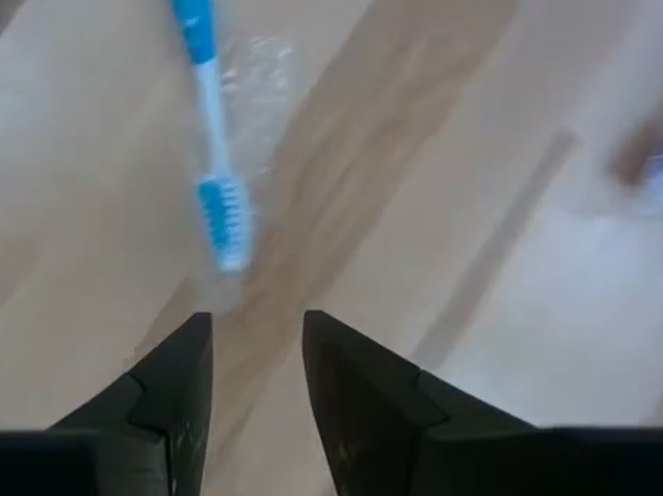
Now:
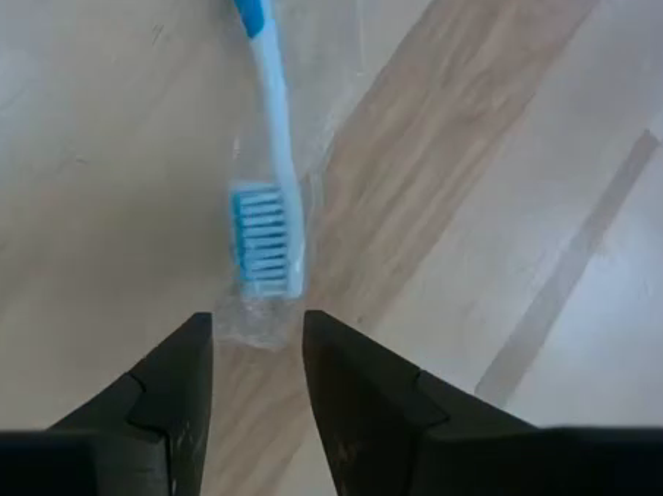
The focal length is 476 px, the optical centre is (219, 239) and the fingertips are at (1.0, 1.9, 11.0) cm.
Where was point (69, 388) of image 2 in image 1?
[65, 365]
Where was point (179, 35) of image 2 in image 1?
[149, 66]
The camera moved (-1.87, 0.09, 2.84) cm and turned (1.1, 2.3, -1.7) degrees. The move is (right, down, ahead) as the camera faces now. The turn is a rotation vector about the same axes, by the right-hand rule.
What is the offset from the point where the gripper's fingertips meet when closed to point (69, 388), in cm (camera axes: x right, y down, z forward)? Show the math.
Match in image 1: (65, 365)
Lens distortion: small
Corrected for the turn = (65, 365) rotated by (-1.1, -2.3, 1.7) degrees = (39, 372)
Parallax in x = 39 - 69 = -30 px
Pixels from centre = 39 - 219 = -180 px
Depth = (focal length × move right - pixels from centre × move ahead) / parallax = (476 × (-1.87) - (-180) × 2.84) / (-30) = (-890.12 - (-511.2)) / (-30) = -378.92 / (-30) = 12.6 cm
Right of the camera = (x - centre x) × depth / focal length = (69 - 219) × 12.6 / 476 = -4.0 cm
Down from the camera = (y - centre y) × depth / focal length = (388 - 239) × 12.6 / 476 = 3.9 cm
From the fingertips = (right, down, depth) - fingertips = (-4.0, 3.9, 12.6) - (1.0, 1.9, 11.0) = (-5.0, 2.0, 1.6) cm
Between the fingers? no
